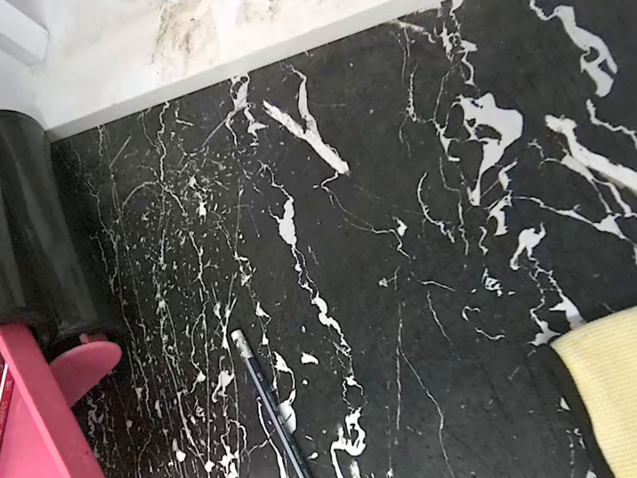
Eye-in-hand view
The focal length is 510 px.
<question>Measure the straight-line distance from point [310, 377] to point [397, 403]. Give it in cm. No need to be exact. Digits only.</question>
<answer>5</answer>
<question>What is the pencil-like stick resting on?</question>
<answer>The marble-patterned surface</answer>
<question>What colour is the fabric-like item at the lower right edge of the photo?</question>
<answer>Pale yellow with a dark edge</answer>
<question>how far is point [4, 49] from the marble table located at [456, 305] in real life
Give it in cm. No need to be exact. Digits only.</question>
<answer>41</answer>
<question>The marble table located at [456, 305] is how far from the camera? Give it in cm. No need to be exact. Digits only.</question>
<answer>27</answer>
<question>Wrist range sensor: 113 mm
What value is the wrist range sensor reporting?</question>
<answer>113 mm</answer>
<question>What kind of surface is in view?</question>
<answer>It is a dark surface with a white-veined marble pattern.</answer>
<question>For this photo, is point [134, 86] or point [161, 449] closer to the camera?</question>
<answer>point [161, 449]</answer>
